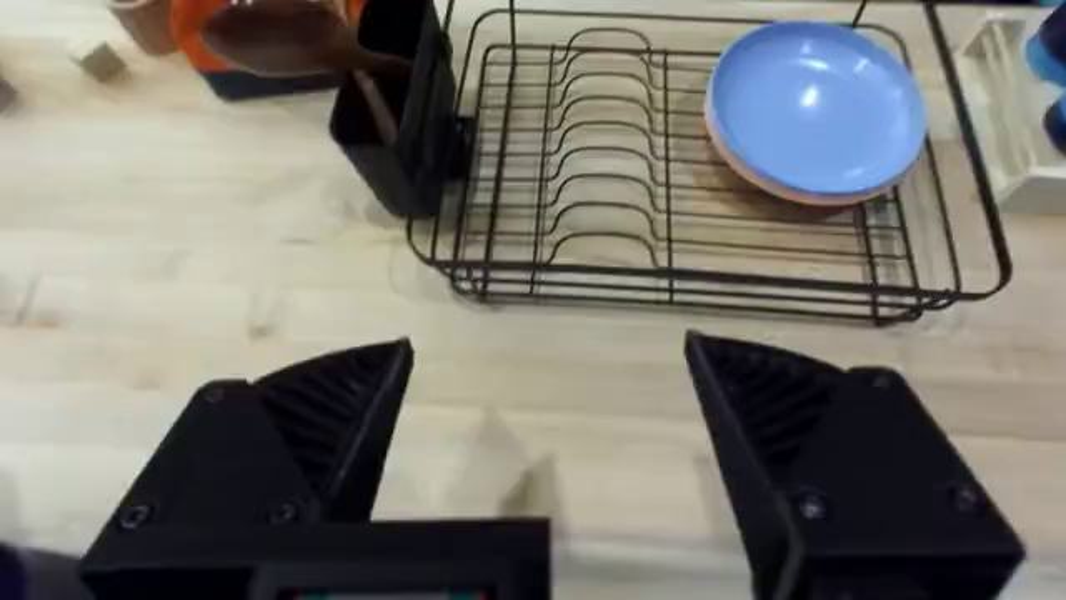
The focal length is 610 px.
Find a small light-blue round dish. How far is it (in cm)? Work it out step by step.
Position in the image: (816, 107)
Edge pixels: (707, 108), (923, 108)
Span in the image = 923 - 707 = 216 px
Physical span: about 17.7 cm
Distance from the camera = focal length * physical span / span in the image = 610 * 17.7 / 216 = 50.0 cm
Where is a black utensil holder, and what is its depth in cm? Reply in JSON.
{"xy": [405, 169], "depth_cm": 43.1}
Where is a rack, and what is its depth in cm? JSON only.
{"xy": [597, 210], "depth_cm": 53.1}
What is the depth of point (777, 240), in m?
0.514
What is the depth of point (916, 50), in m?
0.602
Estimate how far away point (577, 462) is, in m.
0.443
